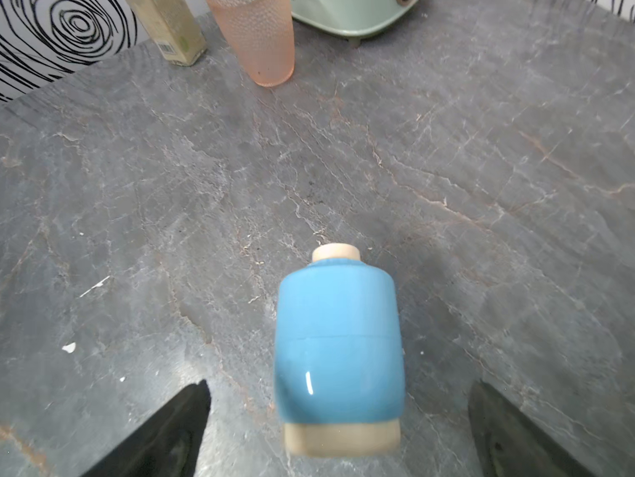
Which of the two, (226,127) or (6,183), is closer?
(226,127)

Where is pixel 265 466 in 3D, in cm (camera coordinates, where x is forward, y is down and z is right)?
(16.8, 12.3, -2.9)

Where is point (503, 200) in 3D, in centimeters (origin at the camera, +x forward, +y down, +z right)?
(20.3, -2.7, 14.2)

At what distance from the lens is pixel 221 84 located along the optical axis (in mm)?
332

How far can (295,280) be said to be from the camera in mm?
125

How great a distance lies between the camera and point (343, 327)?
10.9 centimetres

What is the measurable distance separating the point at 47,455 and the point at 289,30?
36.1 centimetres

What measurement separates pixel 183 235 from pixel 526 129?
0.997 ft

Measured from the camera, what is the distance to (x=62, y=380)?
0.22 metres

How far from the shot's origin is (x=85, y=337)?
22.9 centimetres

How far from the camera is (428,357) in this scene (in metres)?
0.17

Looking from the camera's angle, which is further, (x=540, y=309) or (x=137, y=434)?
(x=540, y=309)

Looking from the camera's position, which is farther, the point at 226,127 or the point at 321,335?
the point at 226,127

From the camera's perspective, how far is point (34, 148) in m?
0.35

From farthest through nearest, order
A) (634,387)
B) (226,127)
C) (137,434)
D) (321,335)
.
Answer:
(226,127) → (634,387) → (321,335) → (137,434)

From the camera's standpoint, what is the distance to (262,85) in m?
0.32

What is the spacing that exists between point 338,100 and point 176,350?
0.25m

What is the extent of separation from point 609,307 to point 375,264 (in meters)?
0.15

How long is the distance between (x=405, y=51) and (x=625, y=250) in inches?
10.05

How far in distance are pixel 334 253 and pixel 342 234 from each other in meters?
0.08

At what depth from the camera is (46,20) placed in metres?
0.41

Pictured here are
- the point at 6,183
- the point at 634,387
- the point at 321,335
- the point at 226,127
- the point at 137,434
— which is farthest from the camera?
the point at 6,183

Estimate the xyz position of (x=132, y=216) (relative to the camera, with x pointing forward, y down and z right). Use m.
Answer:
(0.272, -0.019, -0.167)
